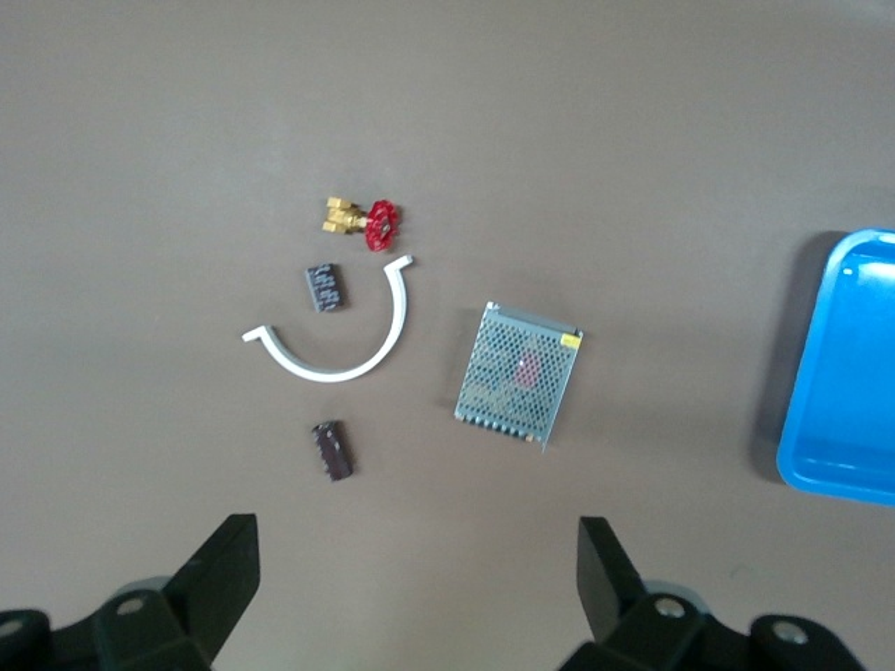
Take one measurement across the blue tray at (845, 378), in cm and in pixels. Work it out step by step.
Actual size ≈ 24.9 cm
Opposite edges: (835, 246), (835, 496)
Size in pixels = 496 − 246 = 250 px
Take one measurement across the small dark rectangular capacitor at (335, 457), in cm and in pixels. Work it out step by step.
Actual size ≈ 6.7 cm
Opposite edges: (325, 421), (342, 479)
Size in pixels = √((342 − 325)² + (479 − 421)²) = 60 px
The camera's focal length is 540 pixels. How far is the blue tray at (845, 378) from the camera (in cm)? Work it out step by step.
Distance = focal length × actual size / size in pixels = 540 × 24.9 / 250 = 53.8 cm
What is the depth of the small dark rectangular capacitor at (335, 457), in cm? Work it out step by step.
Distance = focal length × actual size / size in pixels = 540 × 6.7 / 60 = 60.3 cm
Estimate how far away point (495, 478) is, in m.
0.60
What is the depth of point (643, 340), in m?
0.56
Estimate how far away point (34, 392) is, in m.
0.64
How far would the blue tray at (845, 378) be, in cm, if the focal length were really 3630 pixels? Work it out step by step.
Distance = focal length × actual size / size in pixels = 3630 × 24.9 / 250 = 361.5 cm
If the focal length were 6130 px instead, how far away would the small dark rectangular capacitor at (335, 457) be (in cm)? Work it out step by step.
Distance = focal length × actual size / size in pixels = 6130 × 6.7 / 60 = 684.5 cm
